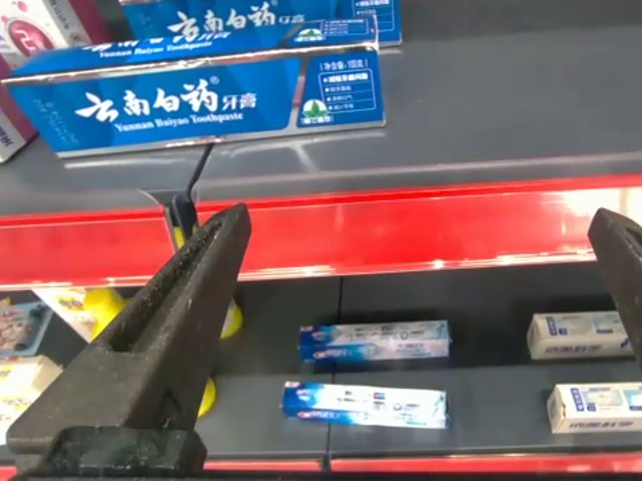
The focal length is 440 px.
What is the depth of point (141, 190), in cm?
21.4
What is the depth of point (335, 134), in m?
0.24
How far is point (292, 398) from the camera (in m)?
0.55
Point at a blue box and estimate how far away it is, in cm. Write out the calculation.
Location: (399, 340)
Opposite edges: (299, 345), (449, 338)
Size in pixels = √((449 − 299)² + (345 − 338)²) = 150 px
Real size ≈ 20.8 cm
Depth = focal length × real size / size in pixels = 440 × 20.8 / 150 = 61.0 cm
